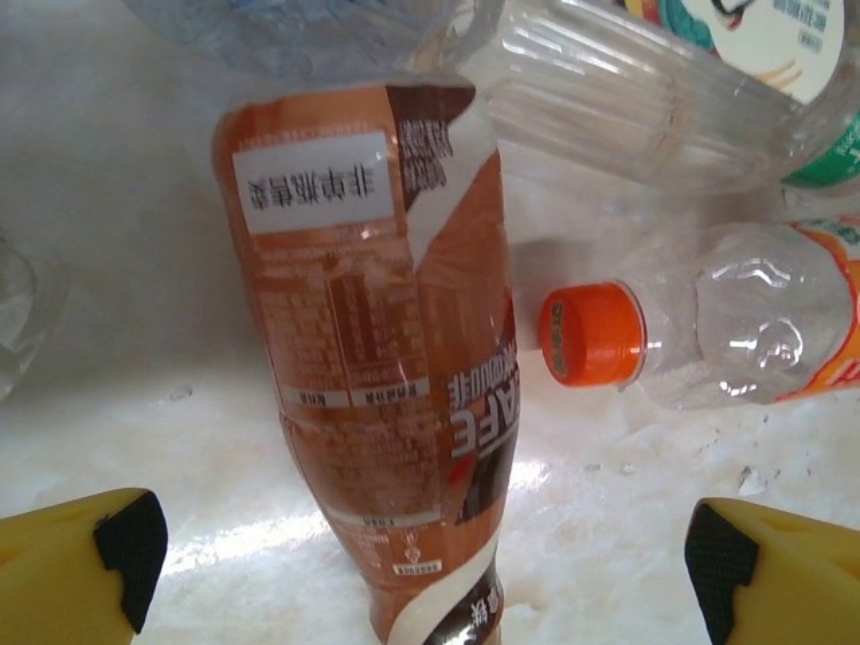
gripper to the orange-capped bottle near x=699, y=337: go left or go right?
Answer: Right
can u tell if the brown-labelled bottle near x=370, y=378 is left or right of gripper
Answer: Left
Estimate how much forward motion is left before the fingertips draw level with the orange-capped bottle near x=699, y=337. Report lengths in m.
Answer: About 0.066 m
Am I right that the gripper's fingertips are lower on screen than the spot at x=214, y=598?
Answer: No
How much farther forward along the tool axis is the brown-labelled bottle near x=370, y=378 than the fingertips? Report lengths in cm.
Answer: About 1.3 cm
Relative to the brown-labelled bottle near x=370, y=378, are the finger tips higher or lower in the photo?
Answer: Lower
